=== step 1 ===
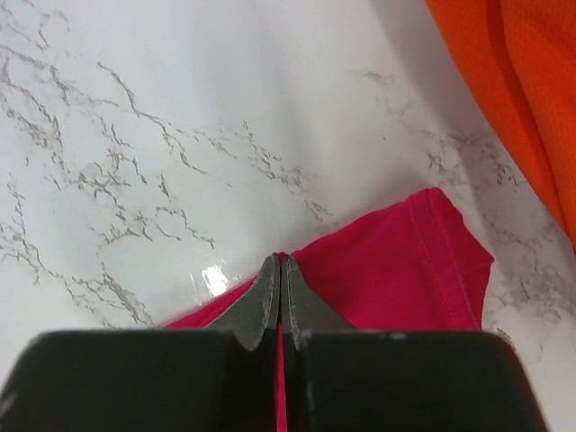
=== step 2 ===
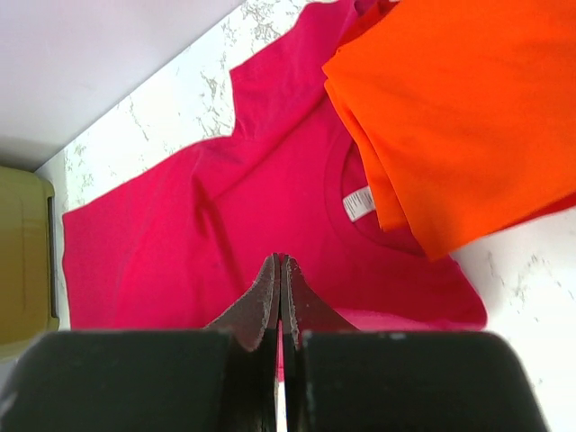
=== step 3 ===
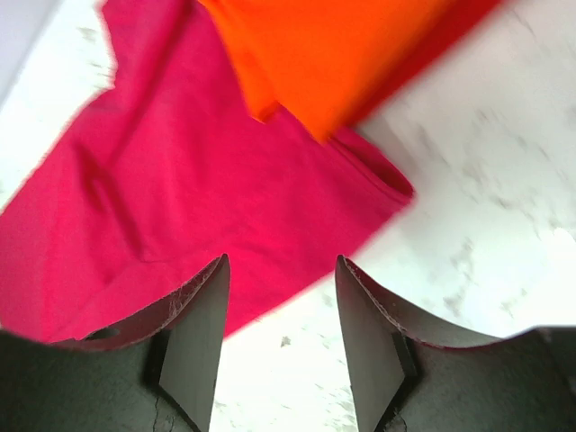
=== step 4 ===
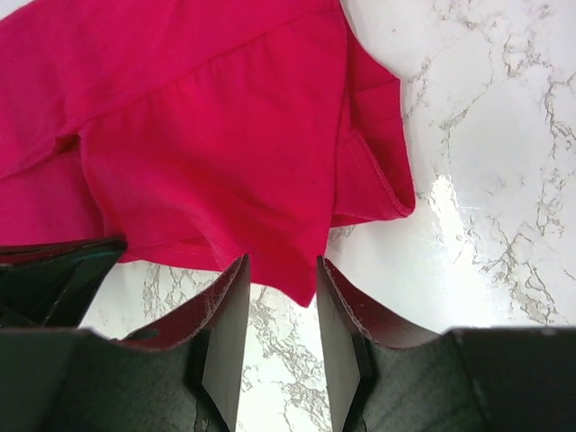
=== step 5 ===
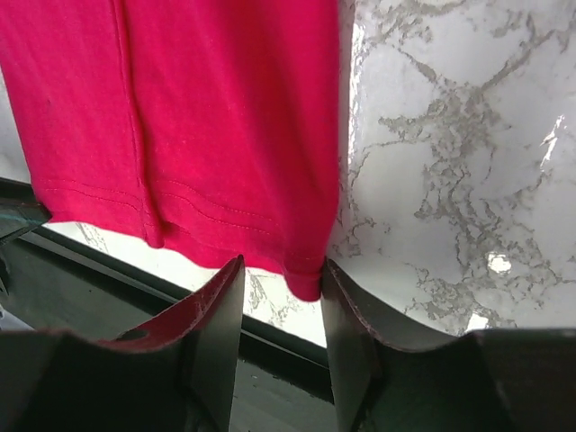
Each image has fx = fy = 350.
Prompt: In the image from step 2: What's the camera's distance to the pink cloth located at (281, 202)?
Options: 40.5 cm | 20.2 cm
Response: 40.5 cm

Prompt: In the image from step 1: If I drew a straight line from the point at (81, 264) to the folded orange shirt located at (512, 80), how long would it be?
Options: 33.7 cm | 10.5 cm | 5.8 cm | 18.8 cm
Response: 18.8 cm

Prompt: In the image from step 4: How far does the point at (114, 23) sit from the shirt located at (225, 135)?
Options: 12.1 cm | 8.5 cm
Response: 12.1 cm

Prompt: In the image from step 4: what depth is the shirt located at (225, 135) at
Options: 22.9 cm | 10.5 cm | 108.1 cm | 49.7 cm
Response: 22.9 cm

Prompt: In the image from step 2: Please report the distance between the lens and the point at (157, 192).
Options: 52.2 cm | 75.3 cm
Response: 52.2 cm

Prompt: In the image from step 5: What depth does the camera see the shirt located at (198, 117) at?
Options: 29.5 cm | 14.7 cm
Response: 14.7 cm

